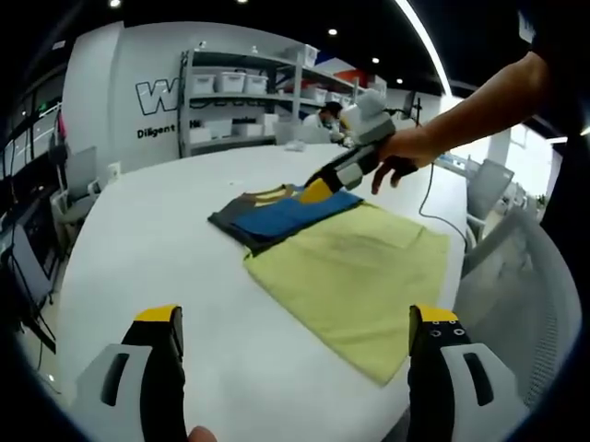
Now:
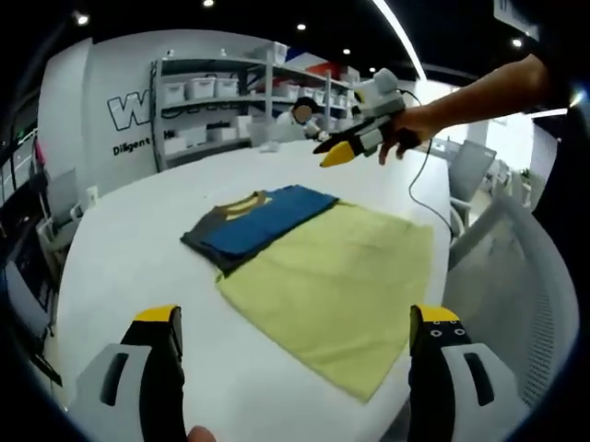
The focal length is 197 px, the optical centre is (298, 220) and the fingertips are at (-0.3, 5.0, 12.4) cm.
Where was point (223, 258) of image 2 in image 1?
[252, 239]
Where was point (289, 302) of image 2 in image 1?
[314, 285]
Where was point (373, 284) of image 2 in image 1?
[393, 278]
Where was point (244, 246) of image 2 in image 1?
[273, 231]
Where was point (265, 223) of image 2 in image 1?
[293, 213]
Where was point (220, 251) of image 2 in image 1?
[249, 233]
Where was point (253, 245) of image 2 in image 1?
[281, 231]
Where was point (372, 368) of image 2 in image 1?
[390, 353]
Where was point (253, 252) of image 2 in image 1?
[281, 237]
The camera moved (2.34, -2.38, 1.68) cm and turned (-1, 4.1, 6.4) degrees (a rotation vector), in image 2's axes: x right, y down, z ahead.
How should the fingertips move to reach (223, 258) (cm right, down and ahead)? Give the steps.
Same point in image 1: (252, 239)
Lens distortion: too large to triangulate
Depth ≈ 28.3 cm
Right of the camera ≈ -11.6 cm
Down from the camera ≈ 5.8 cm
Offset = (right, down, depth) − fingertips = (-11.6, 5.8, 28.3) − (-0.3, 5.0, 12.4) = (-11.3, 0.8, 15.9) cm
Is that point where the fingertips would close? no
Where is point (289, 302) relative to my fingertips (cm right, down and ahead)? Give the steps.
Same point in image 1: (314, 285)
Lens distortion: too large to triangulate
Depth ≈ 22.8 cm
Right of the camera ≈ -1.1 cm
Down from the camera ≈ 10.2 cm
Offset = (right, down, depth) − fingertips = (-1.1, 10.2, 22.8) − (-0.3, 5.0, 12.4) = (-0.8, 5.2, 10.4) cm
Is that point where the fingertips would close? no
